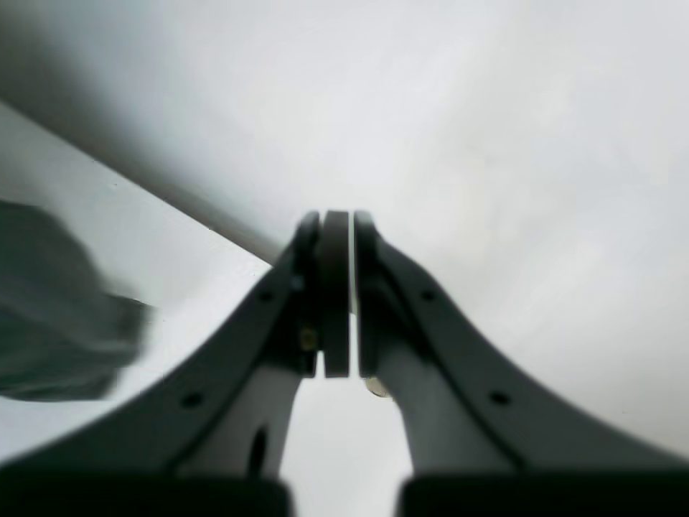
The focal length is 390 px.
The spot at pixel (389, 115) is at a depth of 44 cm.
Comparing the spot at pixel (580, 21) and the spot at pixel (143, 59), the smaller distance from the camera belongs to the spot at pixel (580, 21).
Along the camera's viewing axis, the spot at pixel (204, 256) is 65 cm out.
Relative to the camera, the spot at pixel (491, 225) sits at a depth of 48 cm.
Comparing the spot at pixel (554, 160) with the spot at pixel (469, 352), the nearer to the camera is the spot at pixel (469, 352).
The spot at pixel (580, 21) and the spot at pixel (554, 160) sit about 13 cm from each other.
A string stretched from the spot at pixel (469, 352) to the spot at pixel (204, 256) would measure 63 cm.
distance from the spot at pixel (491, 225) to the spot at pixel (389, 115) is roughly 18 cm
